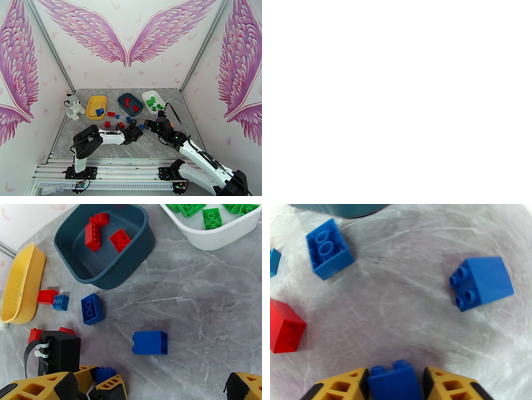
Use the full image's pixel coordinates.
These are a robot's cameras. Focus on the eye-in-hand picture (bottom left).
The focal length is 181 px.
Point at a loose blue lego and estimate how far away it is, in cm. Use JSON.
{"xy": [150, 342], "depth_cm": 22.9}
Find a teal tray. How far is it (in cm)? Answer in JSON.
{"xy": [116, 275], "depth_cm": 28.2}
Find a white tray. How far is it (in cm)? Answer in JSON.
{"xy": [213, 241], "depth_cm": 23.5}
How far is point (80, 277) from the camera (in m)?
0.285
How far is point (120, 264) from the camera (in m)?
0.271
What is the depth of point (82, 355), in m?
0.301
